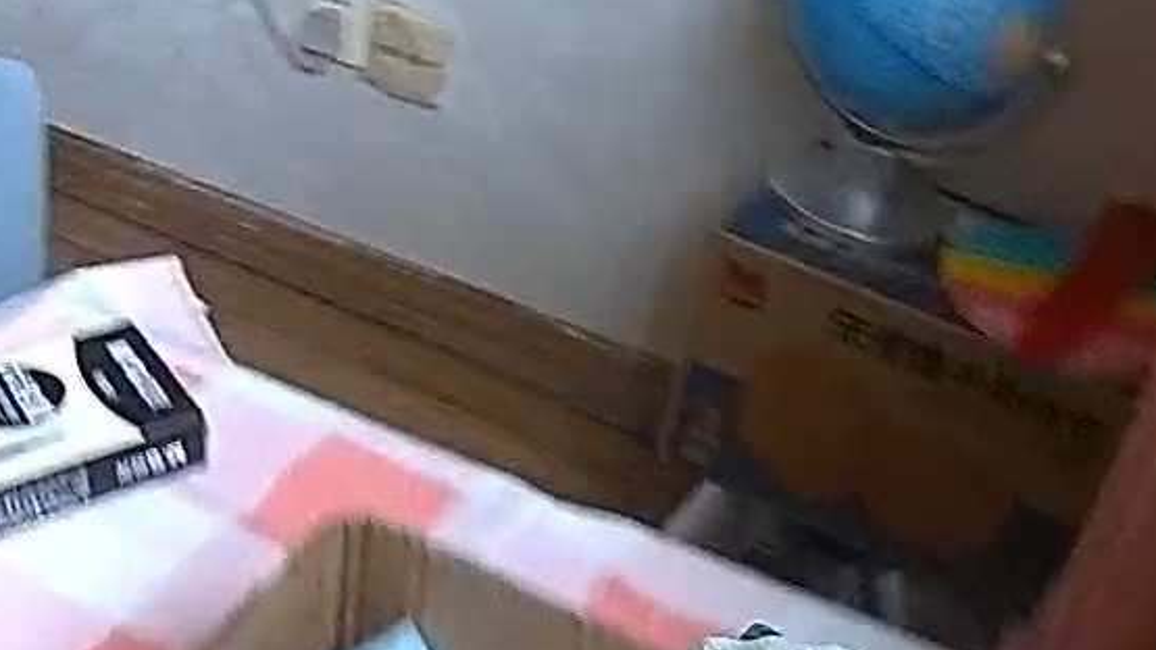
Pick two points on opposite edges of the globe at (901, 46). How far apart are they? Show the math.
Real size ≈ 18.8 cm
Endpoints: (790, 46), (1061, 46)
Size in the image = 1061 − 790 = 271 px
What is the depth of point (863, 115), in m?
1.068
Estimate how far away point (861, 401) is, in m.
1.101
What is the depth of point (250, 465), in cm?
50.3
